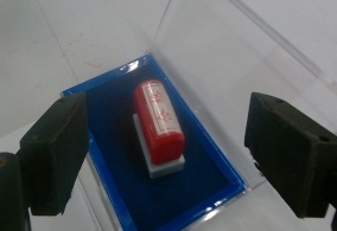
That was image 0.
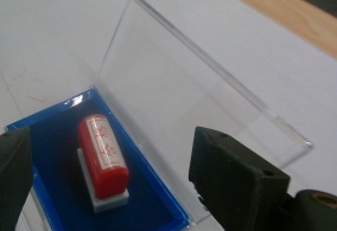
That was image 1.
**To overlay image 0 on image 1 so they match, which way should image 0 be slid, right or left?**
left

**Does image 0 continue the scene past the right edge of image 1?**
no

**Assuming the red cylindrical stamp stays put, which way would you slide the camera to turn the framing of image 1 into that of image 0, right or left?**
left

